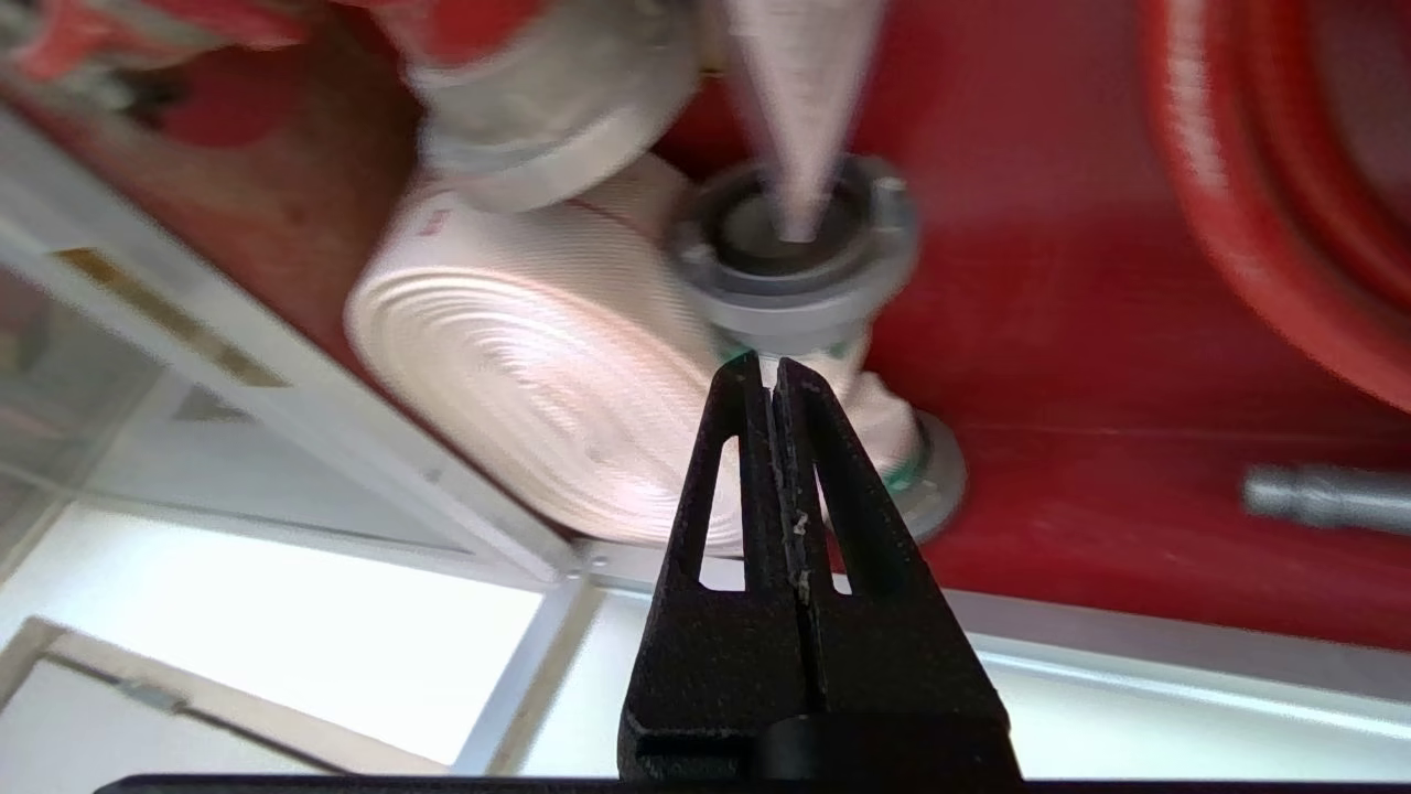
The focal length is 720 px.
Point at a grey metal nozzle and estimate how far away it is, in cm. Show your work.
Pixel: (1322, 497)
Edges: (1324, 527), (1330, 465)
Apparent span = √((1330 − 1324)² + (527 − 465)²) = 62 px
Real span ≈ 3.1 cm
Distance from the camera = focal length × real span ÷ apparent span = 720 × 3.1 ÷ 62 = 36.0 cm
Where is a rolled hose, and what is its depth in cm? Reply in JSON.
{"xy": [529, 376], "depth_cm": 34.3}
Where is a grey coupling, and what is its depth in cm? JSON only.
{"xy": [793, 266], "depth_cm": 30.3}
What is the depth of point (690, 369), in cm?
32.2
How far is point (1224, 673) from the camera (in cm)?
33.1
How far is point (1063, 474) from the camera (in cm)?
48.2
